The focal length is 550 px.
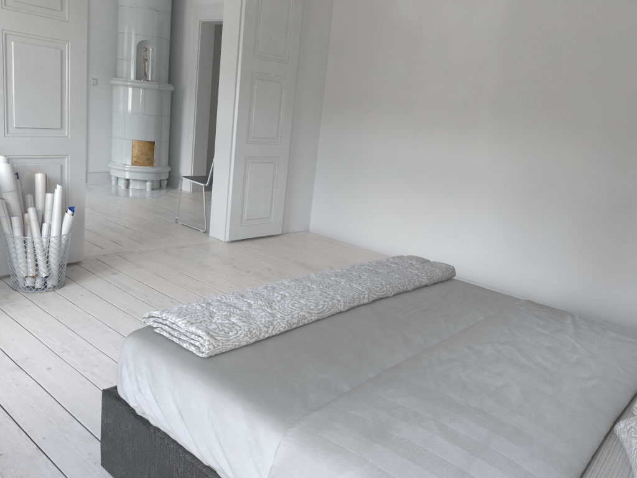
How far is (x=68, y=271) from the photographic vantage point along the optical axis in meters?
3.73

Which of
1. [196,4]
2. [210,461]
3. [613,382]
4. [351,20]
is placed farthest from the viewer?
[196,4]

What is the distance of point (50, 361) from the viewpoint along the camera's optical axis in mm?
2515

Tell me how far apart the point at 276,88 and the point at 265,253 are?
4.83ft

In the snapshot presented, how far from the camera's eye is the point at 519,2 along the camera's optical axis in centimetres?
414

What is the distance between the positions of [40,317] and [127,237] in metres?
1.84

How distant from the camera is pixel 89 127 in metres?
6.88

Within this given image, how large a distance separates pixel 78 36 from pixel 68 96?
15.3 inches

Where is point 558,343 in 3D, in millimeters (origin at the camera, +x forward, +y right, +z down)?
(1722, 751, 333)

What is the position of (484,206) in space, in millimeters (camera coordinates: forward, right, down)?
(4486, 1348, -245)

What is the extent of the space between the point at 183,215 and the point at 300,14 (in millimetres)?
2357

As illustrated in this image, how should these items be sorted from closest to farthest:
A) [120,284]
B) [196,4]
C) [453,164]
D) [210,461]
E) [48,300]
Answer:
[210,461] < [48,300] < [120,284] < [453,164] < [196,4]

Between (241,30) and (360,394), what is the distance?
151 inches

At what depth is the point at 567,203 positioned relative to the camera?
13.3ft

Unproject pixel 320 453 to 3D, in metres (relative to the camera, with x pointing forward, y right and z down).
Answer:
(1.19, 0.00, 0.47)

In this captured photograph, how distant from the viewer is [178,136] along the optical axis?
287 inches

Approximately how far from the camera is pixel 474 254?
181 inches

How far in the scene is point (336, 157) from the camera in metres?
5.45

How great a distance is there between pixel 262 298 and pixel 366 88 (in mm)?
3685

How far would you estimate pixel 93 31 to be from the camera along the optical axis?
21.8 ft

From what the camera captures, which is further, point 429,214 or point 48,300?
point 429,214

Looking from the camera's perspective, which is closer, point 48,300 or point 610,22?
point 48,300

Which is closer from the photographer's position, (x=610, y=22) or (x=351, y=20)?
(x=610, y=22)
